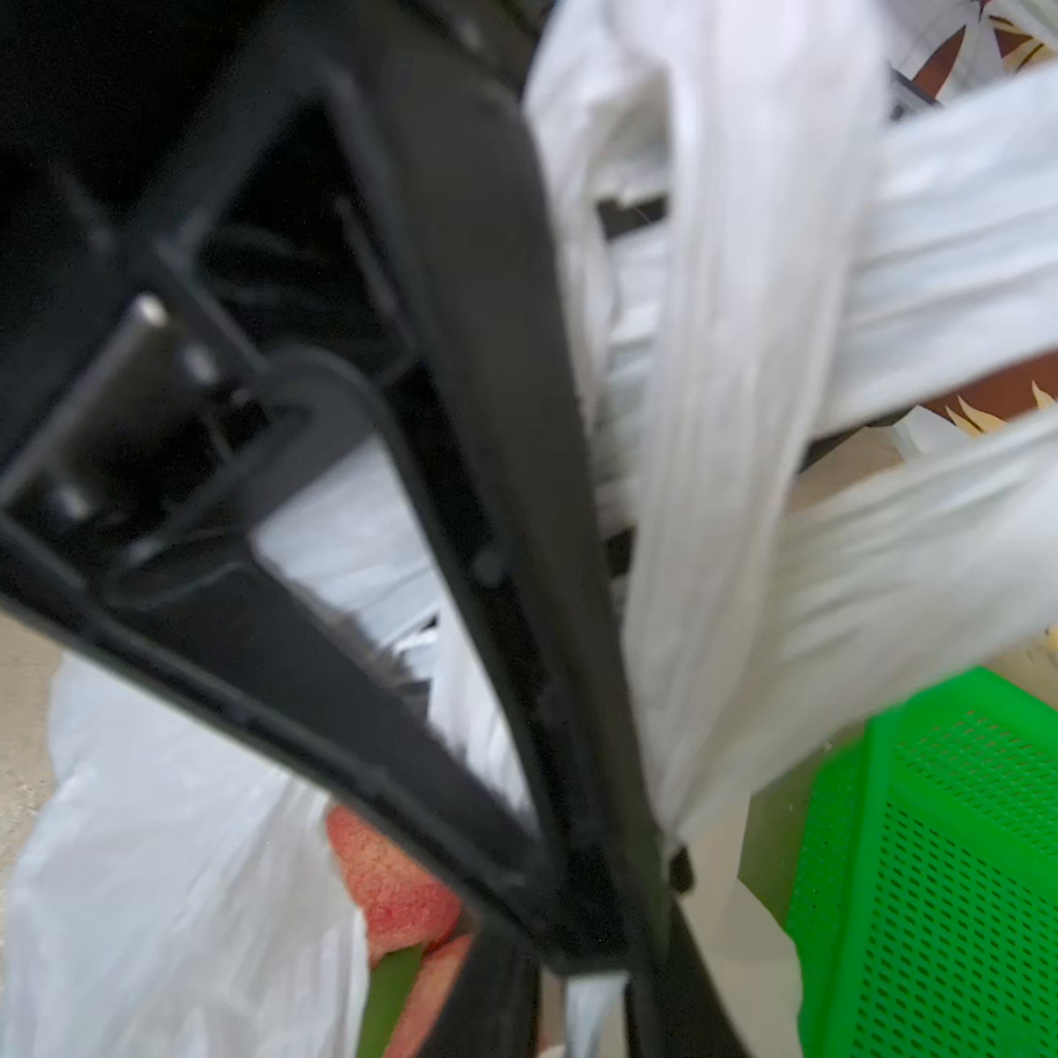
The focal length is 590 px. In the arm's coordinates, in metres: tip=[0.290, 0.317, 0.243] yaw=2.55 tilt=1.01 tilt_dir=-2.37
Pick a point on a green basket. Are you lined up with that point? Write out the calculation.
Green basket: at (1031, 909)
Spot straight below the gripper: (432, 877)
Offset right in the picture ≈ 0.370 m
Offset up in the picture ≈ -0.011 m
Picture right, in the arm's axes = (cos(yaw), sin(yaw)) = (cos(2.55), sin(2.55)) = (-0.830, 0.558)
Picture up, in the arm's axes = (-sin(yaw), cos(yaw)) = (-0.558, -0.830)
Move = offset right × picture right + offset up × picture up = 0.370 × (-0.830, 0.558) + (-0.011) × (-0.558, -0.830) = (-0.301, 0.216) m
Target = tip + move = (0.290, 0.317) + (-0.301, 0.216) = (-0.011, 0.533) m
Length of the move = √((-0.301)² + 0.216²) = 0.370 m
Lined up (within 0.02 m)? 0.370 ≥ 0.02, so no
